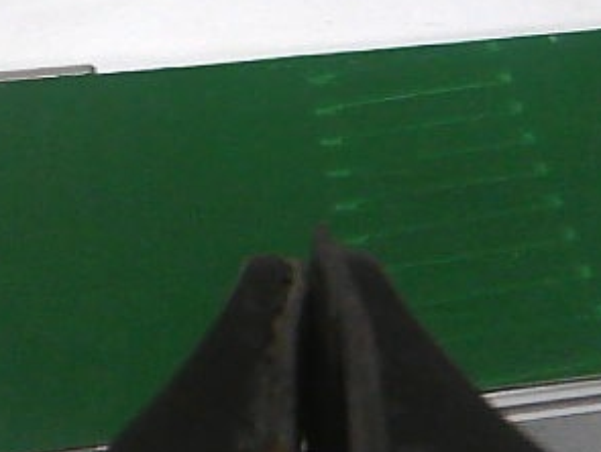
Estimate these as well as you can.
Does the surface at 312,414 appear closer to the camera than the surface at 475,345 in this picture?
Yes

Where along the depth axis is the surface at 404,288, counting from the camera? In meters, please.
0.334 m

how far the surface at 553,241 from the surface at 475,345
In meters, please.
0.050 m

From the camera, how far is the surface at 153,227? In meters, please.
0.346 m

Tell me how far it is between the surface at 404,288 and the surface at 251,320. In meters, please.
0.237 m

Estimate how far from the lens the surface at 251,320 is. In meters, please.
0.100 m

